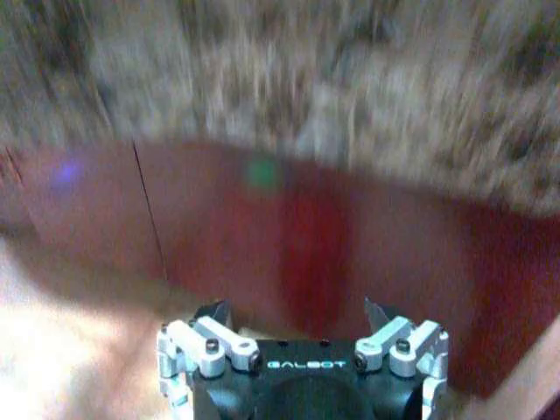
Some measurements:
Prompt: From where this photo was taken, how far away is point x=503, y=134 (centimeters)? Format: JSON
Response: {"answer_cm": 31.2}

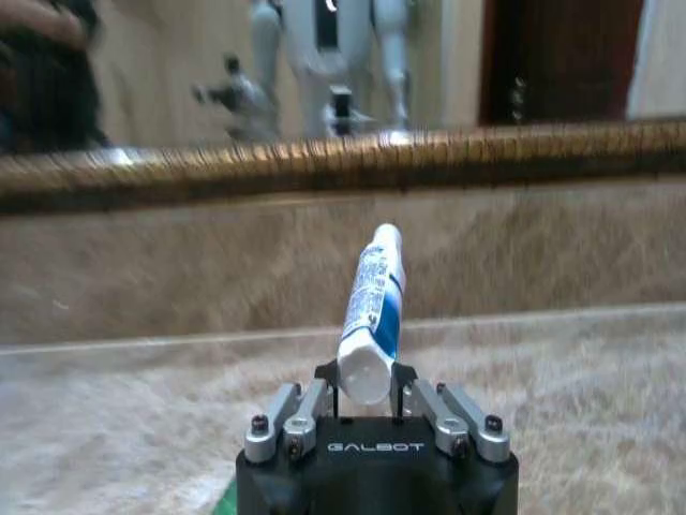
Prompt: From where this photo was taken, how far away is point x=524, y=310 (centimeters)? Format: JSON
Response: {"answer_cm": 44.7}

